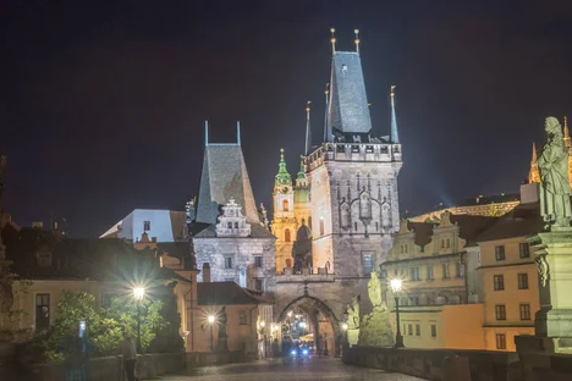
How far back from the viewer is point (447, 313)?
6087 centimetres

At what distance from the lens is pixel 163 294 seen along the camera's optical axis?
47.9 m

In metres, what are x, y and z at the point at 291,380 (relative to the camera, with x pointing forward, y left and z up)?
(24.37, -0.14, -4.98)

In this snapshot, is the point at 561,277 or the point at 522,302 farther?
the point at 522,302

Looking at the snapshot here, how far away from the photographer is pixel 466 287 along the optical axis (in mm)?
65607

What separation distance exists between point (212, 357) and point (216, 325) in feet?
102

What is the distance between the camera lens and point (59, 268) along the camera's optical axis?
5006 cm

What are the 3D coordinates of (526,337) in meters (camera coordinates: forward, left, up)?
(16.88, -4.35, -2.67)

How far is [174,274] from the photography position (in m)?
60.1

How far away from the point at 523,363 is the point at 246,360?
125ft

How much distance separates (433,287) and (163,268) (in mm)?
21829

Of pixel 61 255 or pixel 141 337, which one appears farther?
pixel 61 255

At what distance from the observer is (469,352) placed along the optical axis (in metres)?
19.9

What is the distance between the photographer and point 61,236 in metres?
55.9

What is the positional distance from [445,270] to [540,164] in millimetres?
52824

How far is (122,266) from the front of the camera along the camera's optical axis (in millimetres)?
54659

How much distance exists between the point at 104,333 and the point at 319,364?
46.4 feet

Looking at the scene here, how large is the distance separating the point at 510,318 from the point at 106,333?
32.3m

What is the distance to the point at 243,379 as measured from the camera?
2547 centimetres

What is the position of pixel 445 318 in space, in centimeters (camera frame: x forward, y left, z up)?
(6106, -1047, -838)

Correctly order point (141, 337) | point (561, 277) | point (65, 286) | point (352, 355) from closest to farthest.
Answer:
point (561, 277) < point (141, 337) < point (352, 355) < point (65, 286)

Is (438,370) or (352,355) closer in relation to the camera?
(438,370)

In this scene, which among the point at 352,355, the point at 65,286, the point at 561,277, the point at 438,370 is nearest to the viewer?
the point at 561,277
